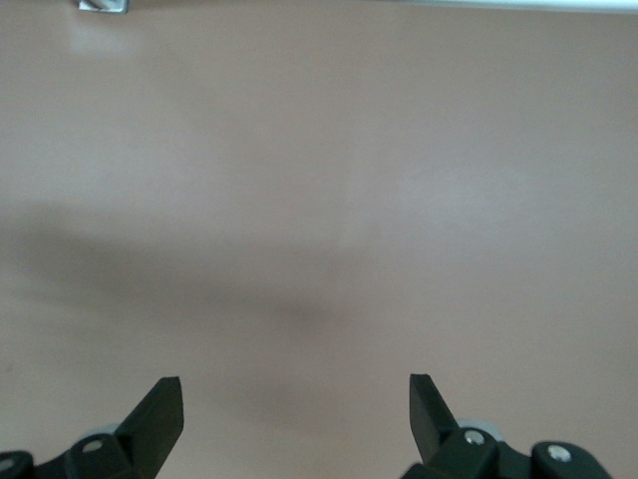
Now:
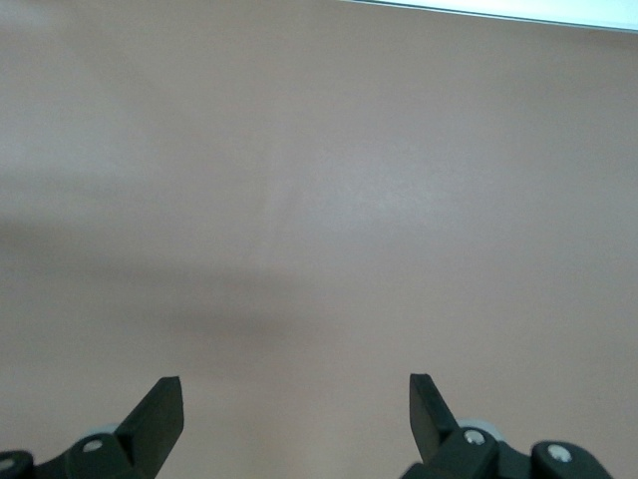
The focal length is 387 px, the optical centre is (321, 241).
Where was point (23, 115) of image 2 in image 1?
[98, 142]
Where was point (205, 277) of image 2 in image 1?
[270, 317]
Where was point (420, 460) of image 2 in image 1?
on the gripper
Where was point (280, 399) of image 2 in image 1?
[345, 457]
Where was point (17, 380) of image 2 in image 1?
[86, 405]
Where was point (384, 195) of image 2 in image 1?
[476, 235]
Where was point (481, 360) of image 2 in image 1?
[595, 442]
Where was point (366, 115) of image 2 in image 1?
[458, 140]
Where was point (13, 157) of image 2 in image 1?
[88, 184]
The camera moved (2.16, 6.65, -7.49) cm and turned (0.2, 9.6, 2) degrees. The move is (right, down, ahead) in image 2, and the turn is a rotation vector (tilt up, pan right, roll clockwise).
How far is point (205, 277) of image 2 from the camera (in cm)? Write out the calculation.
Match in image 1: (270, 317)
Lens distortion: small
Without the rotation = (270, 317) rotated by (-0.2, -9.6, -2) degrees = (205, 324)
Parallax in y = 324 − 277 = 47 px
Pixels from centre = 324 − 241 = 83 px
Depth = (focal length × move down − pixels from centre × move ahead) ÷ parallax = (387 × 6.65 − 83 × (-7.49)) ÷ 47 = (2573.55 − (-621.67)) ÷ 47 = 3195.22 ÷ 47 = 68.0 cm
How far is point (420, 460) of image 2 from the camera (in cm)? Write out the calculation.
Match in image 1: it moves with the camera, so can't triangulate
Estimated depth ≈ 69.2 cm
